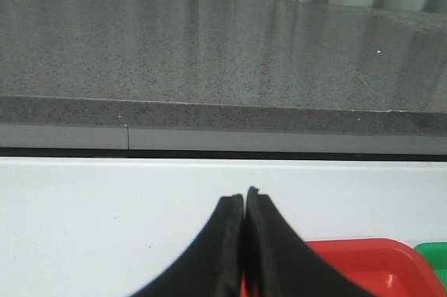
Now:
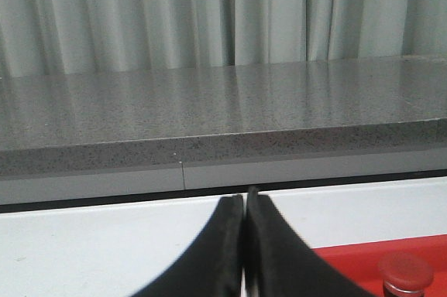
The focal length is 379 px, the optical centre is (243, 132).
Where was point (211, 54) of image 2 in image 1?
out of view
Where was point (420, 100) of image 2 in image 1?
[377, 80]
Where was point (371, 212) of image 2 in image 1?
[309, 196]
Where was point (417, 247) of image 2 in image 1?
[342, 251]
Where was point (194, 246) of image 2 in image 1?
on the gripper
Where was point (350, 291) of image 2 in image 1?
on the gripper
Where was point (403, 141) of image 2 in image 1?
[352, 128]
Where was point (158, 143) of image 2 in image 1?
[102, 104]
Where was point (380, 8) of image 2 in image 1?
out of view
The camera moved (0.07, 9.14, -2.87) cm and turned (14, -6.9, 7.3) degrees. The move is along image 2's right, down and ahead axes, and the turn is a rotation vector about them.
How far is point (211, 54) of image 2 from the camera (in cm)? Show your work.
In image 1: out of view, so can't triangulate
Depth by eye: about 105.8 cm
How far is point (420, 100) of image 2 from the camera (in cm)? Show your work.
In image 1: (377, 80)
Lens distortion: small
Corrected for the turn = (377, 80) rotated by (-14, 6.9, -7.3) degrees = (427, 152)
Parallax in y = 152 - 100 = 52 px
Pixels from centre = 152 - 132 = 20 px
Depth = (focal length * move down - pixels from centre * move ahead) / parallax = (379 * 9.14 - 20 * (-2.87)) / 52 = (3464.06 - (-57.4)) / 52 = 3521.46 / 52 = 67.7 cm
